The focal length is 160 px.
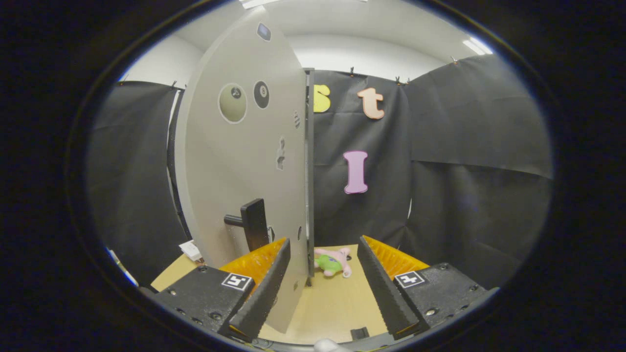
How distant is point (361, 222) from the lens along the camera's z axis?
1.12 m

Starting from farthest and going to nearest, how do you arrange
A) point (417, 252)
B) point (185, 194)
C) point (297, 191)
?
point (417, 252), point (297, 191), point (185, 194)

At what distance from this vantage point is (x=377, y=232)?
1139 mm

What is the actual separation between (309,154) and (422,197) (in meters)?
0.94

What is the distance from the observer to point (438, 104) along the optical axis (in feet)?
2.27

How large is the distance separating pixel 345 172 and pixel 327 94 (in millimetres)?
646

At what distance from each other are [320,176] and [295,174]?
67.5cm

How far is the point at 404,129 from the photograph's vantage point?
1.01 metres

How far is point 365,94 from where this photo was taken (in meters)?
0.97

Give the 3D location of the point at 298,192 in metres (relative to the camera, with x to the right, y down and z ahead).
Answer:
(-0.050, 0.029, 0.408)

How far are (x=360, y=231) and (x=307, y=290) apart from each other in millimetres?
688

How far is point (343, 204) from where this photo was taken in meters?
1.09

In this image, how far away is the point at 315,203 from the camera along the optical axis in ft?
3.52

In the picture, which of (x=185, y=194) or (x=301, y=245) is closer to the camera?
(x=185, y=194)

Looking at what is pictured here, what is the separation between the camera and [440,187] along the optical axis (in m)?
0.81

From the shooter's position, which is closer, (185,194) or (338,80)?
(185,194)

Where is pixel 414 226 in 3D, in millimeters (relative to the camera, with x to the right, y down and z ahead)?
(740, 381, 1018)
